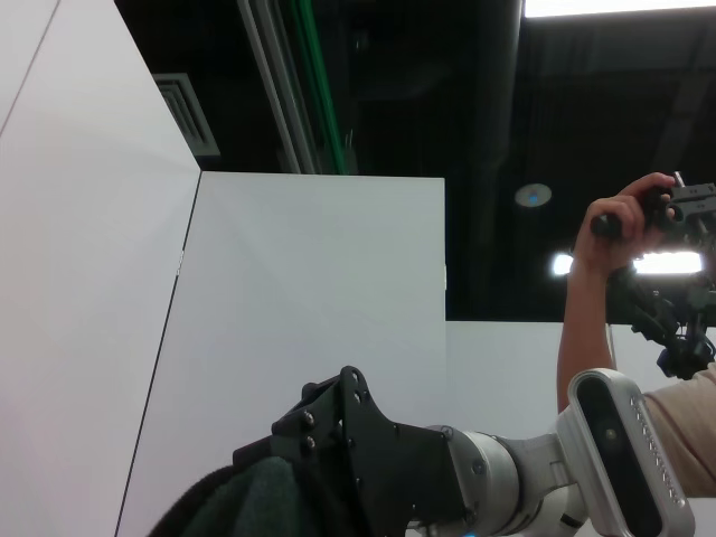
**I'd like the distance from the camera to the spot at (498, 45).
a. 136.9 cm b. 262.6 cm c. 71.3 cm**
b. 262.6 cm

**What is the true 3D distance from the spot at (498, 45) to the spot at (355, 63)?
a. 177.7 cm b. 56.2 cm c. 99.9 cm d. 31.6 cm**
b. 56.2 cm

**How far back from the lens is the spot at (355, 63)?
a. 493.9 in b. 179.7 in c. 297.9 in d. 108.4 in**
d. 108.4 in

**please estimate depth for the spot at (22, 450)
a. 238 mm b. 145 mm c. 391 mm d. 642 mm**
d. 642 mm

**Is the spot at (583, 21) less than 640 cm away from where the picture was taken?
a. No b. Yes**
b. Yes

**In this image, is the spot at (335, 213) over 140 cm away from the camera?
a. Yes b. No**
b. No

